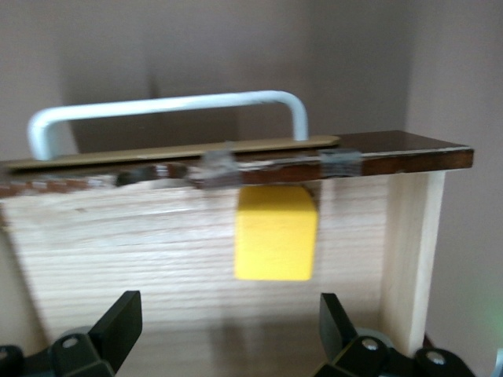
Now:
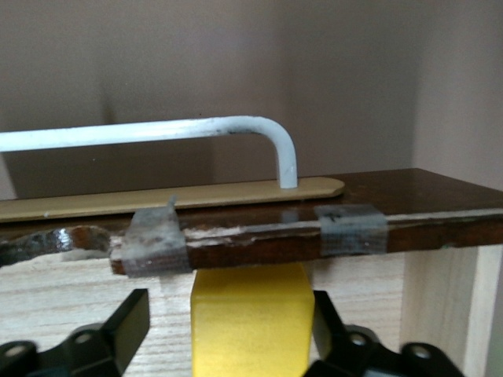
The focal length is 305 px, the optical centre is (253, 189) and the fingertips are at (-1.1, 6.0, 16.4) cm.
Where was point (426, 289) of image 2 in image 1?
[399, 218]
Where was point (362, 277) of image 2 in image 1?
[355, 213]
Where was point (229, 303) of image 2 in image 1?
[261, 216]
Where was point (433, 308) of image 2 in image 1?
[403, 229]
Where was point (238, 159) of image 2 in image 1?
[258, 127]
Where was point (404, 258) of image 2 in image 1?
[386, 197]
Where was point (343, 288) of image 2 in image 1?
[340, 221]
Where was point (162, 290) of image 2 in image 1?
[207, 221]
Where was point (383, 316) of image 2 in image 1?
[370, 243]
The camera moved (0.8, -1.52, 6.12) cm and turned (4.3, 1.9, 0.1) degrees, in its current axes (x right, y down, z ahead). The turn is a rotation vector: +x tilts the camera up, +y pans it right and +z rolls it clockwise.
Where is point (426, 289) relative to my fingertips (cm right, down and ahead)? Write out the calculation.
Same point in image 1: (399, 218)
Lens distortion: small
With the camera's turn undone = (399, 218) rotated by (-4.3, -1.9, -0.1) degrees = (388, 240)
Shift in y = 240 − 289 = -49 px
Pixels from centre = 240 − 189 = 51 px
Depth = (focal length × move down − pixels from centre × move ahead) ÷ shift = (305 × (-1.52) − 51 × 6.12) ÷ (-49) = (-463.6 − 312.12) ÷ (-49) = -775.72 ÷ (-49) = 15.8 cm
Right of the camera = (x − centre x) × depth ÷ focal length = (426 − 253) × 15.8 ÷ 305 = 9.0 cm
Down from the camera = (y − centre y) × depth ÷ focal length = (289 − 189) × 15.8 ÷ 305 = 5.2 cm
From the fingertips = (right, down, depth) − fingertips = (9.0, 5.2, 15.8) − (-1.1, 6.0, 16.4) = (10.1, -0.8, -0.6) cm
Would closing now pinch that exact spot? no
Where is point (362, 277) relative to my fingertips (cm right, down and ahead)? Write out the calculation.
Same point in image 1: (355, 213)
Lens distortion: small
With the camera's turn undone = (355, 213) rotated by (-4.3, -1.9, -0.1) degrees = (345, 236)
Shift in y = 236 − 277 = -41 px
Pixels from centre = 236 − 189 = 47 px
Depth = (focal length × move down − pixels from centre × move ahead) ÷ shift = (305 × (-1.52) − 47 × 6.12) ÷ (-41) = (-463.6 − 287.64) ÷ (-41) = -751.24 ÷ (-41) = 18.3 cm
Right of the camera = (x − centre x) × depth ÷ focal length = (362 − 253) × 18.3 ÷ 305 = 6.5 cm
Down from the camera = (y − centre y) × depth ÷ focal length = (277 − 189) × 18.3 ÷ 305 = 5.3 cm
From the fingertips = (right, down, depth) − fingertips = (6.5, 5.3, 18.3) − (-1.1, 6.0, 16.4) = (7.6, -0.7, 1.9) cm
Would closing now pinch that exact spot? no
